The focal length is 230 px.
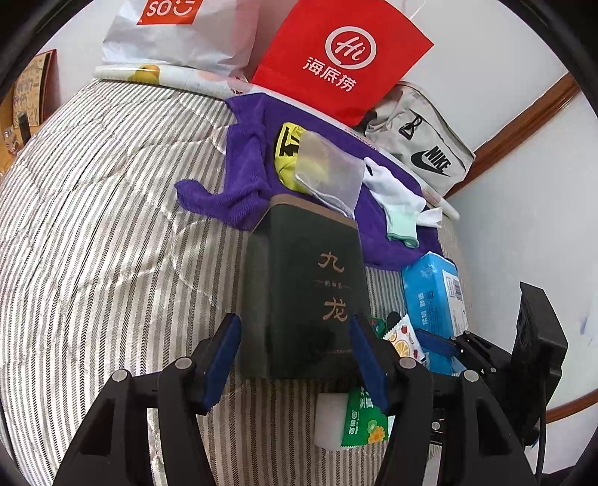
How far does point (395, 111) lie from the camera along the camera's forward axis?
1.209 ft

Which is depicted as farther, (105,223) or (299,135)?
(299,135)

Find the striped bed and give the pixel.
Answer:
[93,224]

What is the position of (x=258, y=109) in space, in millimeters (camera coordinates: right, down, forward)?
(-45, -182, 234)

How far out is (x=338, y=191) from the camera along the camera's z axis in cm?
23.5

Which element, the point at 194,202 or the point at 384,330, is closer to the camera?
the point at 194,202

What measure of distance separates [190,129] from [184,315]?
0.209 metres

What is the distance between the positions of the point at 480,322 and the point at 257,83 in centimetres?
84.6

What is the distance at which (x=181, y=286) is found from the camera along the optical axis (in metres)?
0.155

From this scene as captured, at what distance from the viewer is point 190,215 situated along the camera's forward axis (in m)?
0.181

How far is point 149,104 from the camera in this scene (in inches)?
7.82

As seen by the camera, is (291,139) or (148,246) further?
(291,139)

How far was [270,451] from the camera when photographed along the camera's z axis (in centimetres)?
13.1

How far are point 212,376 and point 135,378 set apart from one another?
3.3cm

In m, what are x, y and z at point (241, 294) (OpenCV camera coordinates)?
(-0.043, 0.028, 0.178)

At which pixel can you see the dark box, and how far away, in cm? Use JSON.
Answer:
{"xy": [310, 295], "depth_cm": 13.1}

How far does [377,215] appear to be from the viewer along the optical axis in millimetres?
312

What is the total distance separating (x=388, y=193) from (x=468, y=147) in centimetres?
37.4

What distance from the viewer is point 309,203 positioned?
0.540 feet
